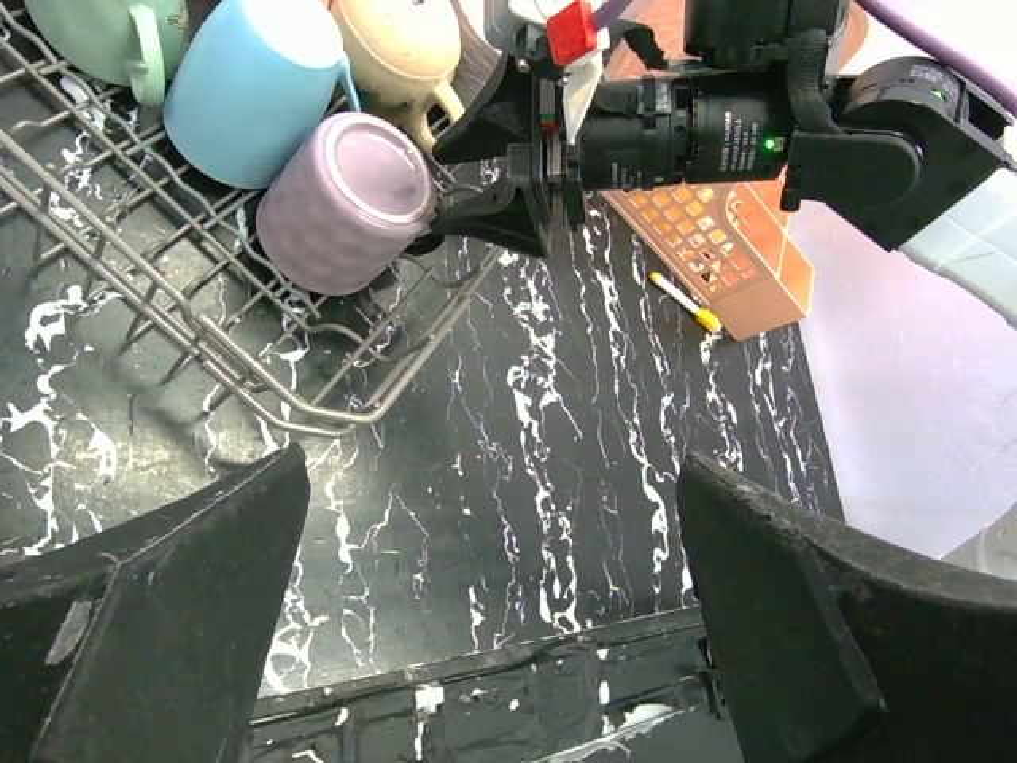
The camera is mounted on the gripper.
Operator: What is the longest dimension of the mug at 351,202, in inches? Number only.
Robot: 4.5
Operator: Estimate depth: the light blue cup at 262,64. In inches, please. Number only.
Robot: 12.8
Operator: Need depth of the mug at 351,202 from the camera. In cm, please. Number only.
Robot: 34.5
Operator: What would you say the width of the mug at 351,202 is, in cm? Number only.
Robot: 7.9
